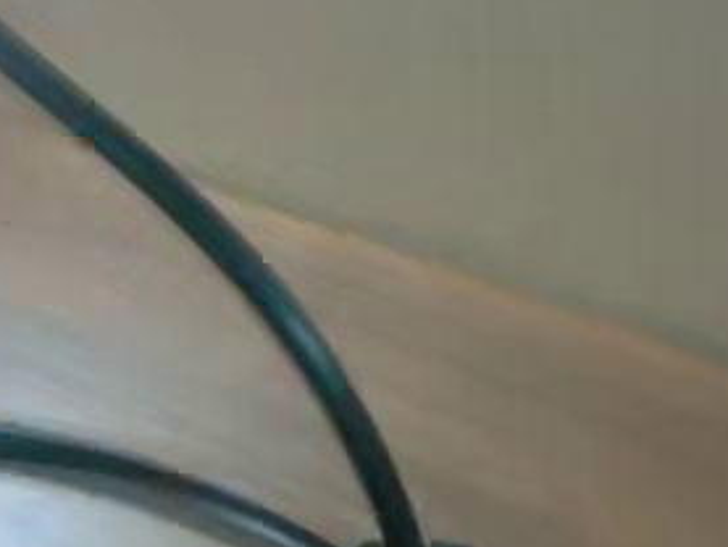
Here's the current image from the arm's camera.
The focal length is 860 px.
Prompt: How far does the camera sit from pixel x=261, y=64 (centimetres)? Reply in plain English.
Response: From the viewpoint of this photo, pixel x=261, y=64 is 66.8 cm away.

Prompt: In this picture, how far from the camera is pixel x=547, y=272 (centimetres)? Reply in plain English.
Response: The distance from the camera to pixel x=547, y=272 is 64.4 cm.

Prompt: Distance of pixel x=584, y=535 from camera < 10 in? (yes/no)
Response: No

